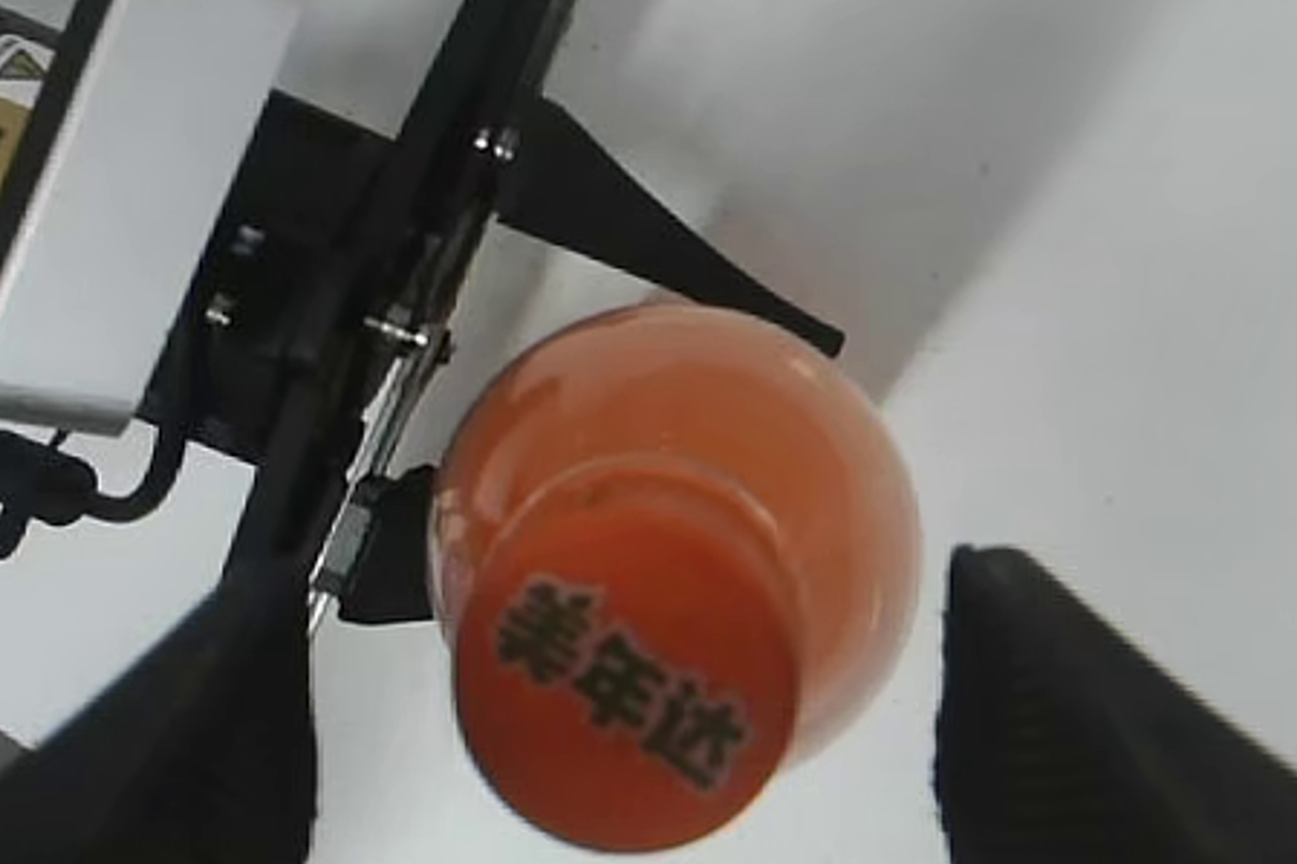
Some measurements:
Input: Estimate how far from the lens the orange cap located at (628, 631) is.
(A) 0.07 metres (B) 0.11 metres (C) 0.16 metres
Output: (B)
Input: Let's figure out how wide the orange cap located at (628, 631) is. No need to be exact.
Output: 0.03 metres.
